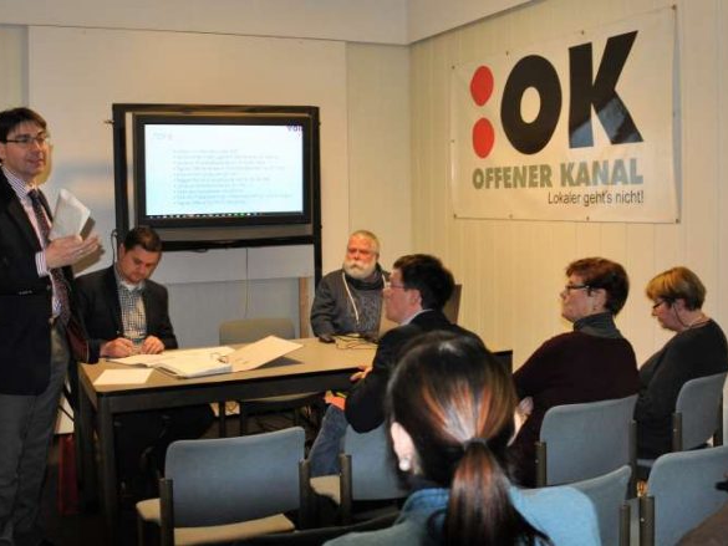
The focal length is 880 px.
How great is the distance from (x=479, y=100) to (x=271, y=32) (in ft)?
4.95

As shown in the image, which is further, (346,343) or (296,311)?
(296,311)

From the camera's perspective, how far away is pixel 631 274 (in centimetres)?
457

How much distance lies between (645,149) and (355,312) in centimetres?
183

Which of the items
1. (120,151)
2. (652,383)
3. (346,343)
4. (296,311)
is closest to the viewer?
(652,383)

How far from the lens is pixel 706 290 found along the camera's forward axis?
409 centimetres

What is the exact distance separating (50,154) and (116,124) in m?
0.57

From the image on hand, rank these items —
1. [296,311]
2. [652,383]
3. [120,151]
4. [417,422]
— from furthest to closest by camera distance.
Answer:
[296,311]
[120,151]
[652,383]
[417,422]

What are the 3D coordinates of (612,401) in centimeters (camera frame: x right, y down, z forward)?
(86, 44, 306)

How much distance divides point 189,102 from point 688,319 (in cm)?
355

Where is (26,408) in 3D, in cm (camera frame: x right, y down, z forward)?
(-130, 52, 333)

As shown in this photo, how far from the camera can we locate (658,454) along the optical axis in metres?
3.58

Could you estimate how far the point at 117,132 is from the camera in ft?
17.0

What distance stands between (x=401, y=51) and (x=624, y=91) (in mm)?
2360

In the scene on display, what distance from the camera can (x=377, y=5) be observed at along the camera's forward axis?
630cm

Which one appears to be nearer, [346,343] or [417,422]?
[417,422]

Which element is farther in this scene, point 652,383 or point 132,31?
point 132,31

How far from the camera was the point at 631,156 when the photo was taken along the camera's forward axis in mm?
4508

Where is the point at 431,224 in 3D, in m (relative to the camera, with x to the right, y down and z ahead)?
(0.49, -0.35, 6.38)

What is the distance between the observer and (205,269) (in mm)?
5898

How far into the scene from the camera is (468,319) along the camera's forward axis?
6.05 meters

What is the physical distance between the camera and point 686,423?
130 inches

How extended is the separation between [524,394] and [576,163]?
6.31ft
